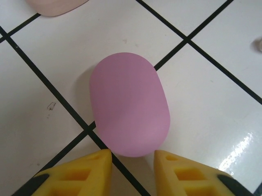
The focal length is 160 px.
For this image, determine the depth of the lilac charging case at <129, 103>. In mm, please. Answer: around 87 mm
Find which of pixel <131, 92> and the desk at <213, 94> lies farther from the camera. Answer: the desk at <213, 94>
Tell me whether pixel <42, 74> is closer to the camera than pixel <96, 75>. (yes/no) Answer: no
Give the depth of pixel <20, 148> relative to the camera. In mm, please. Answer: around 104 mm
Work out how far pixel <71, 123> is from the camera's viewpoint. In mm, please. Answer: around 108 mm
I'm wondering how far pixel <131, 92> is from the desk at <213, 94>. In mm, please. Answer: around 63 mm
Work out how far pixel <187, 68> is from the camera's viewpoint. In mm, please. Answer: around 119 mm
